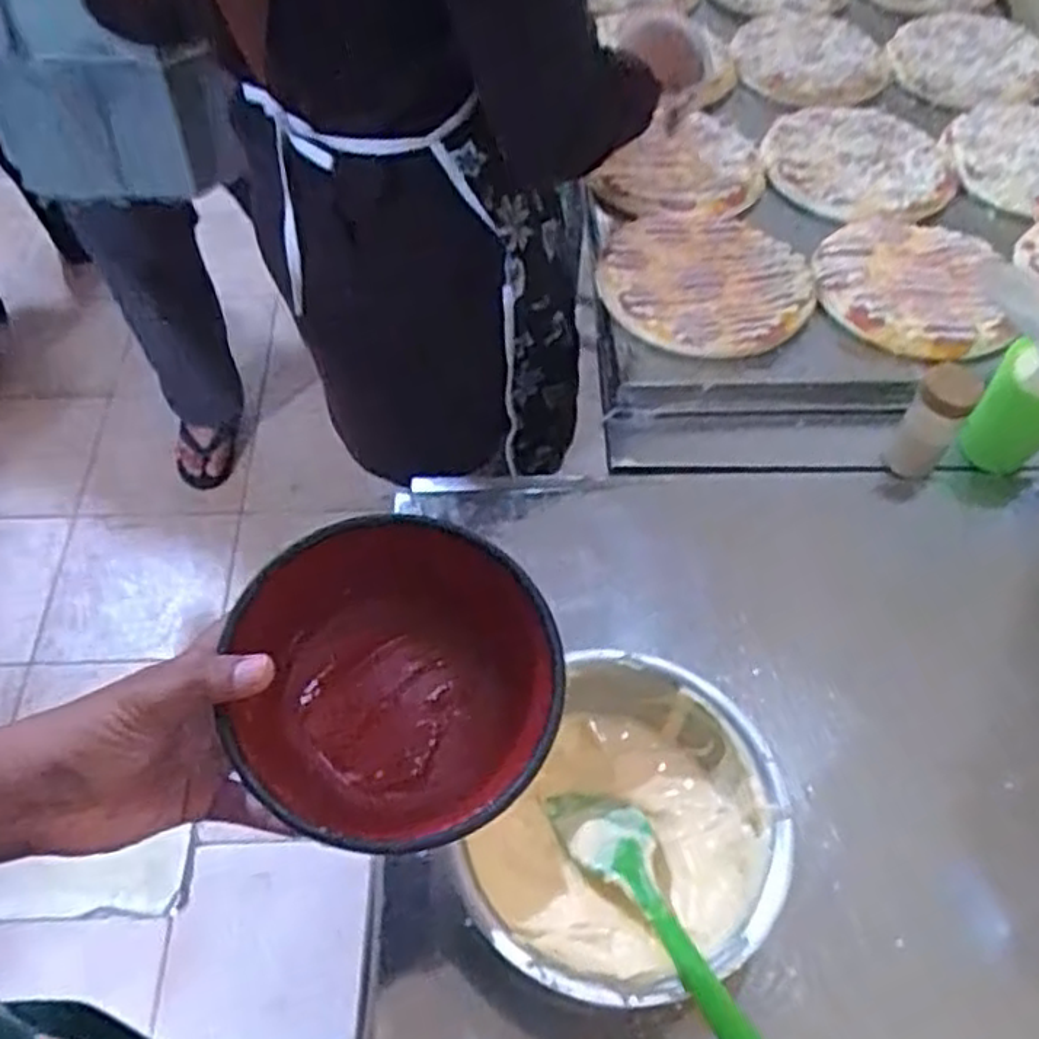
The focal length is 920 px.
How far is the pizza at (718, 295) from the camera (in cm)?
89.4
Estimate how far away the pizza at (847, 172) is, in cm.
104.0
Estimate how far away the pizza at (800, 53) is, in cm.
117.5
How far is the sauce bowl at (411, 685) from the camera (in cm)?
41.5
